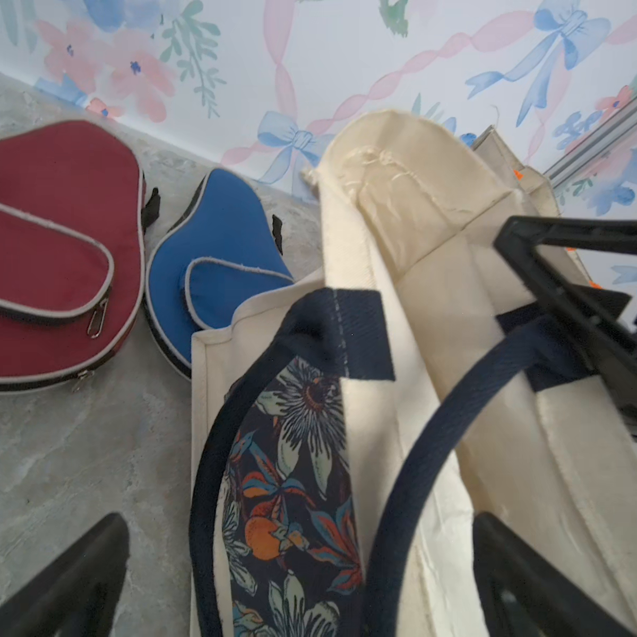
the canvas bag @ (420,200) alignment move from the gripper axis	7 cm right and 6 cm up.
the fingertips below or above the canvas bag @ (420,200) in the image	Below.
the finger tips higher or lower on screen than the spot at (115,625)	Higher.
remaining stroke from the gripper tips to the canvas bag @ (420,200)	14 cm.
